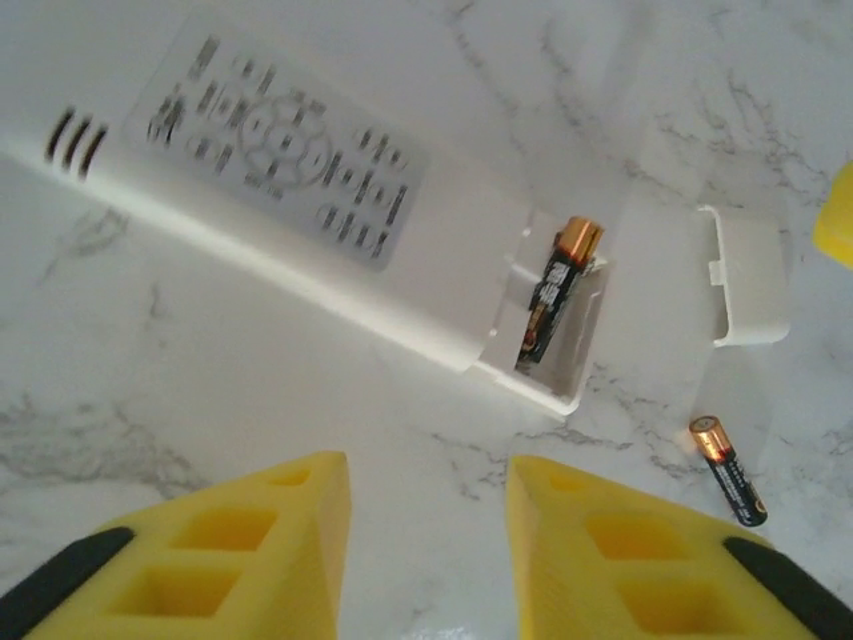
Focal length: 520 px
**If the remote control near (295, 175) and the loose battery near (729, 470) were both pushed rightward across the camera's view, which of the remote control near (295, 175) or the loose battery near (729, 470) would be in the lead?**
the loose battery

**Should a gripper that must stay clear of the loose battery near (729, 470) avoid moving right from the remote control near (295, 175), as seen by the camera?**
yes

